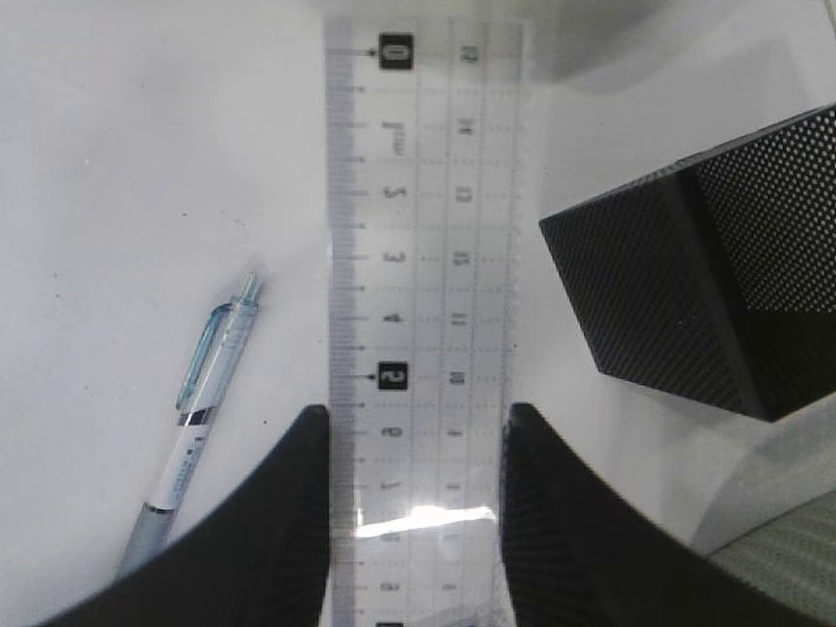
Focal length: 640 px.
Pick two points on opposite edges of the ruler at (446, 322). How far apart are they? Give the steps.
Actual span ≈ 3.2 cm
Edges: (329, 322), (511, 322)
Span in the image = 511 - 329 = 182 px
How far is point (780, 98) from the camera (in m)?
0.29
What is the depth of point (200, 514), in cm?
24.9
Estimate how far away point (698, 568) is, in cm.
6.9
